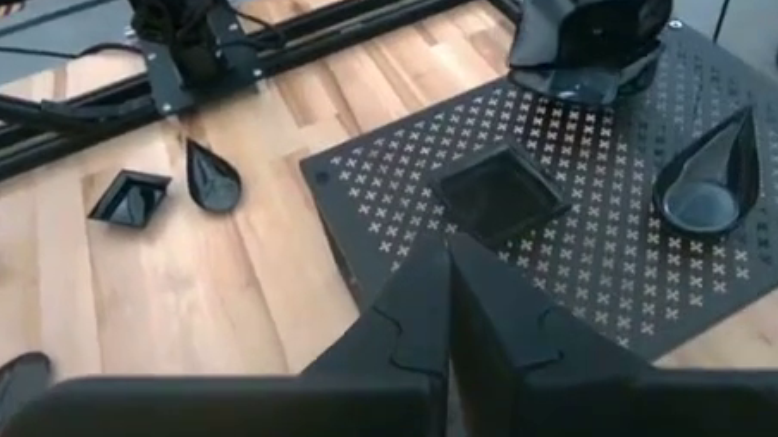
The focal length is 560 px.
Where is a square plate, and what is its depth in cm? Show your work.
Location: (500, 195)
Endpoints: (450, 219), (543, 170)
Size in pixels = √((543 - 450)² + (219 - 170)²) = 105 px
Real size ≈ 6.4 cm
Depth = focal length · real size / size in pixels = 560 · 6.4 / 105 = 34.1 cm
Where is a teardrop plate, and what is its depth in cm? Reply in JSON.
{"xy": [704, 178], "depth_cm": 32.1}
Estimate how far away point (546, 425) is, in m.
0.06
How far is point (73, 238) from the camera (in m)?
0.54
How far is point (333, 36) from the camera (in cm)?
68.6
